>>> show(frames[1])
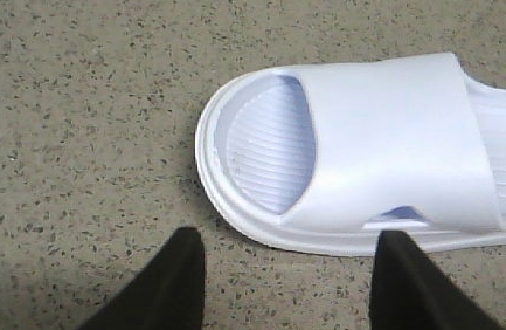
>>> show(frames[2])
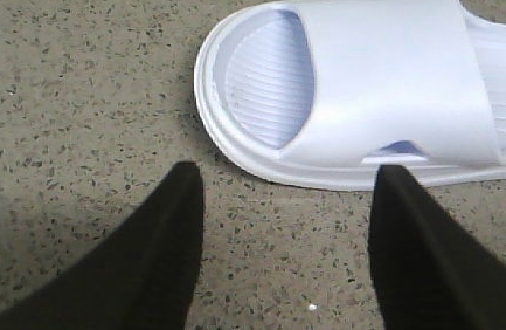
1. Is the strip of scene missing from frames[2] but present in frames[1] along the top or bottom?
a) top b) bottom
a
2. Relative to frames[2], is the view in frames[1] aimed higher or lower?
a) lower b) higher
b
